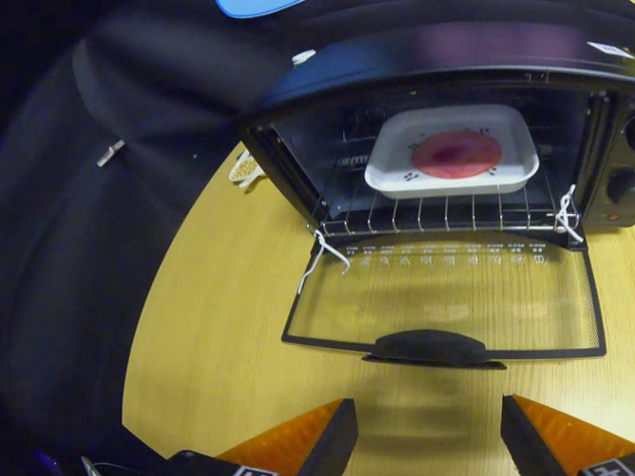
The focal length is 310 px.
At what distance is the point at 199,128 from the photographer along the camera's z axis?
783 millimetres

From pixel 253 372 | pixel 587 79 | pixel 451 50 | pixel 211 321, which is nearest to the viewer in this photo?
pixel 587 79

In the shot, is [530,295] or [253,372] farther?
[253,372]

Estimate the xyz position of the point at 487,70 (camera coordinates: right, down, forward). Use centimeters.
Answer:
(8.2, -11.5, 13.5)

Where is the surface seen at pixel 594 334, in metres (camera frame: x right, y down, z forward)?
(0.210, 0.084, 0.159)

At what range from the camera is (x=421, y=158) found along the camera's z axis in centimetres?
27.3

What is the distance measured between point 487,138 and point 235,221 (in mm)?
376

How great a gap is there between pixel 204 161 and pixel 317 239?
2.309 feet

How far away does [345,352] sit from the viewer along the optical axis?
26.5 cm

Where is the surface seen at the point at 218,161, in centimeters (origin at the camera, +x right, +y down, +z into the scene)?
(-31.7, -26.3, 89.4)

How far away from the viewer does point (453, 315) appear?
0.768 ft

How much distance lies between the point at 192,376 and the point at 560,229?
44.5 cm

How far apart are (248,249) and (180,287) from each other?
0.154 m

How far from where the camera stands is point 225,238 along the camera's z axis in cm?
47.0

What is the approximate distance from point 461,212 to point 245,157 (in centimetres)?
47.0

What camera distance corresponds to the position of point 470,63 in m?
0.143

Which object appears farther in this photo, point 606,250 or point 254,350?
point 254,350

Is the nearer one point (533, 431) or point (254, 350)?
point (533, 431)

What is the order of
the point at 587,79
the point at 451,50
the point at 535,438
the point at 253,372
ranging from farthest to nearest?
the point at 253,372, the point at 451,50, the point at 587,79, the point at 535,438

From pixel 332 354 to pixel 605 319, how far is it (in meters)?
0.250

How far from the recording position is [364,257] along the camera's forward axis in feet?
1.046

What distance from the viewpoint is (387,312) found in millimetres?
268

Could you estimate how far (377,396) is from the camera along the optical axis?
225mm
